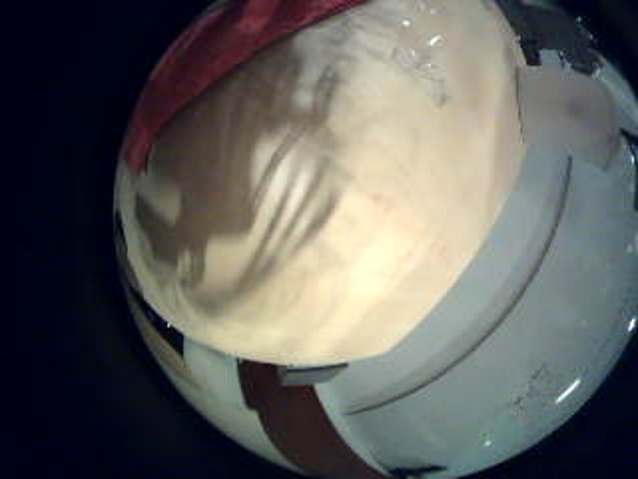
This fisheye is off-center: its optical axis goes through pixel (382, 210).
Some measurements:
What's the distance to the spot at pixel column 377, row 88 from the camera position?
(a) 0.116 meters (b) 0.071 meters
b
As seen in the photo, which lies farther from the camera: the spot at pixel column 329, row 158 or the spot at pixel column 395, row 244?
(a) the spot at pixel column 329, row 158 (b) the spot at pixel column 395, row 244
b
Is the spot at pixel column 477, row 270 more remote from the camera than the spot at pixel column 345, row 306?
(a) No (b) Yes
b
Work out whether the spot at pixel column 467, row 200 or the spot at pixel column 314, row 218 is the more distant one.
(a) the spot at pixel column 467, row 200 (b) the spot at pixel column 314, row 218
a
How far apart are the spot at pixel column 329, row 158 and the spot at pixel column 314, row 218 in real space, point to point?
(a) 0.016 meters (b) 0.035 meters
b
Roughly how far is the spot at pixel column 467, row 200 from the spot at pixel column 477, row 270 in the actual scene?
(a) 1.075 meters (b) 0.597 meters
b
